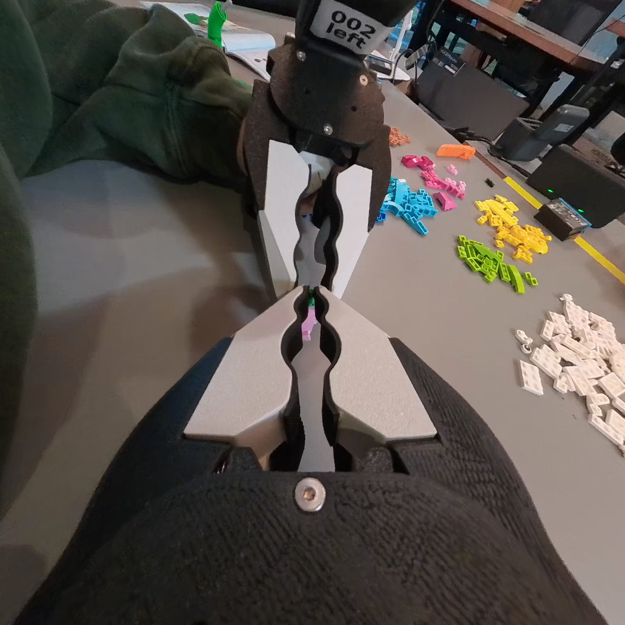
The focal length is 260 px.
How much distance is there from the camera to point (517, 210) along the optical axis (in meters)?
0.360

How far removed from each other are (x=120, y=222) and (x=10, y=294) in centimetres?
12.6

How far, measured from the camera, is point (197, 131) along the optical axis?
202mm

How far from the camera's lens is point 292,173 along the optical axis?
15.4cm

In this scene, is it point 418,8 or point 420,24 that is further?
point 418,8

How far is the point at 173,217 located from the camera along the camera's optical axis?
214 mm

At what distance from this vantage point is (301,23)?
0.482ft

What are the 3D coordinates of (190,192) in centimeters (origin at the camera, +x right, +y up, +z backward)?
(-10.9, 10.7, -23.4)

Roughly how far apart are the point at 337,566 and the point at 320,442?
0.114 metres

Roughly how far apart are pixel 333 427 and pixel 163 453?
0.141 ft

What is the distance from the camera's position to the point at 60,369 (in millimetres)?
139

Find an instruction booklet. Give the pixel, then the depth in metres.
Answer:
[243, 40], 0.436 metres

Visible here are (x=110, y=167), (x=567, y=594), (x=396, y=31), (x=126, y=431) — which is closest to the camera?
(x=567, y=594)

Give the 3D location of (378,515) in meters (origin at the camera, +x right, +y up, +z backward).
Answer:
(0.012, -0.037, -0.047)

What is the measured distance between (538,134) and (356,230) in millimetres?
475

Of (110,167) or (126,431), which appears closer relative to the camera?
(126,431)

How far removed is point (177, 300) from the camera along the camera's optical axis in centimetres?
17.6

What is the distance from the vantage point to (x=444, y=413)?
0.069 meters
